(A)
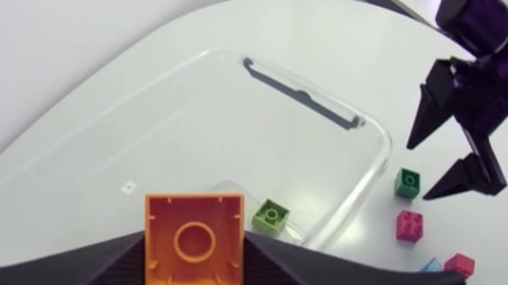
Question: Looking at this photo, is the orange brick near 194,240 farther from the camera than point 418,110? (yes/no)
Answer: No

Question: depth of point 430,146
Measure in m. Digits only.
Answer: 0.452

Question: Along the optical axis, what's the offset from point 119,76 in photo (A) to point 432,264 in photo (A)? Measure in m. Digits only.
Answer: -0.251

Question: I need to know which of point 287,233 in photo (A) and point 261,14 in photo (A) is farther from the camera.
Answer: point 261,14 in photo (A)

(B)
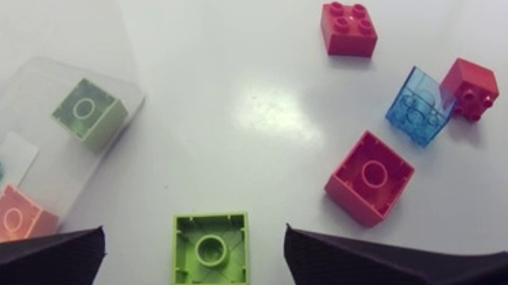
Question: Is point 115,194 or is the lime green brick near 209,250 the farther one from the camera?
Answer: point 115,194

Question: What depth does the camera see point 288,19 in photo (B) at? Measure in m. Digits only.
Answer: 0.211

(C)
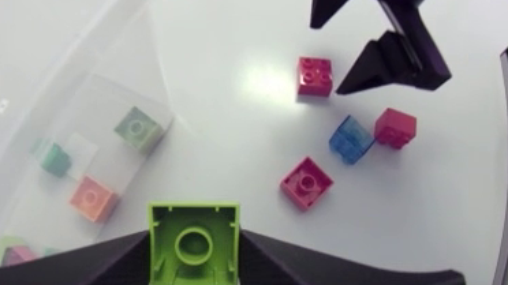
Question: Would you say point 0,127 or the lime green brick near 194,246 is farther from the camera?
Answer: point 0,127

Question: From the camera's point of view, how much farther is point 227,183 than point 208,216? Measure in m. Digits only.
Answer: 0.159

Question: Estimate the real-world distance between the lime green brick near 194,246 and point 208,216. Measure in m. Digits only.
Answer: 0.012

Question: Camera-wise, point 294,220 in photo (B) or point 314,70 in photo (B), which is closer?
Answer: point 294,220 in photo (B)

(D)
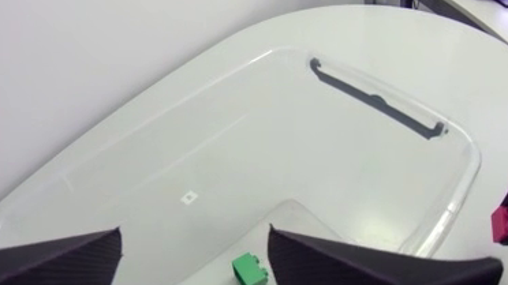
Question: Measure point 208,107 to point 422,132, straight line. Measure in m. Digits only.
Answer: 0.159

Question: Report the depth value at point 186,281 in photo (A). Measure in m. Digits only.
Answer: 0.089

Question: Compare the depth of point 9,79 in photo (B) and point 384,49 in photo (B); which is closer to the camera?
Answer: point 9,79 in photo (B)

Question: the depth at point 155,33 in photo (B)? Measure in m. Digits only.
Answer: 0.209

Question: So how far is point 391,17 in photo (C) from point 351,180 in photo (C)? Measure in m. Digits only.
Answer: 0.145

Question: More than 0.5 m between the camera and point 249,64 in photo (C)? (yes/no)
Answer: No

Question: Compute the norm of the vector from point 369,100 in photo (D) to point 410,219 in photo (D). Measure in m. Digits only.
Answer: 0.179

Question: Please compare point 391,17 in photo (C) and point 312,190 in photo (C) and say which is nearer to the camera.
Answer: point 391,17 in photo (C)

